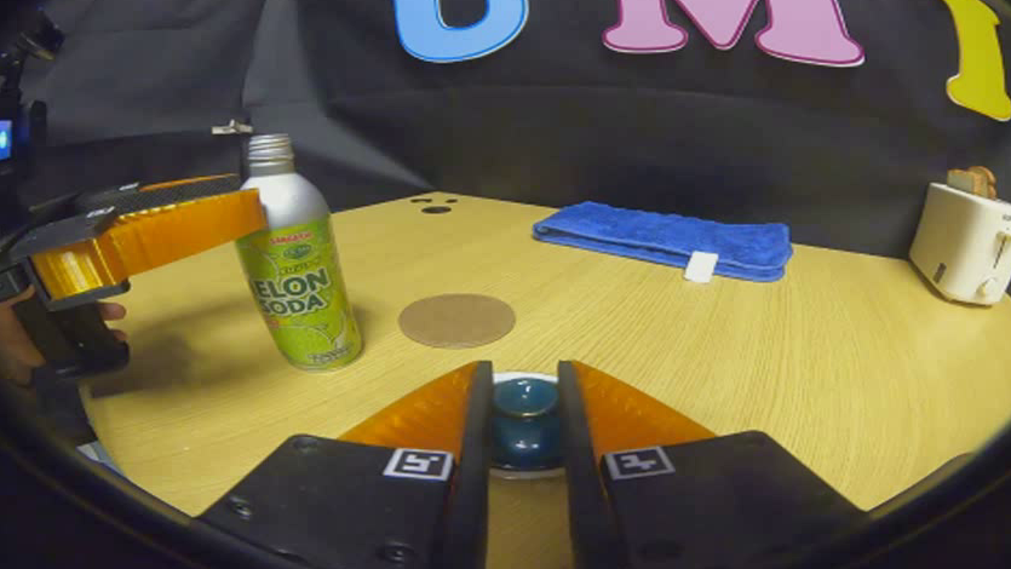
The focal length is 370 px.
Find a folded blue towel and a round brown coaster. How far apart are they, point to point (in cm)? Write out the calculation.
Folded blue towel: at (666, 241), depth ≈ 43.6 cm
Round brown coaster: at (457, 320), depth ≈ 30.4 cm
Offset in the image plane ≈ 24.9 cm
Depth offset = 43.6 − 30.4 = 13.2 cm
Distance = √(offset in the image plane² + depth offset²) = √(24.9² + 13.2²) = 28.2 cm
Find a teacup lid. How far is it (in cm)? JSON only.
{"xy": [524, 420], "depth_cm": 11.1}
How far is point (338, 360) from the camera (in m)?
0.22
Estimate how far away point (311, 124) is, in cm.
68.7
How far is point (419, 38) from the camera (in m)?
0.57
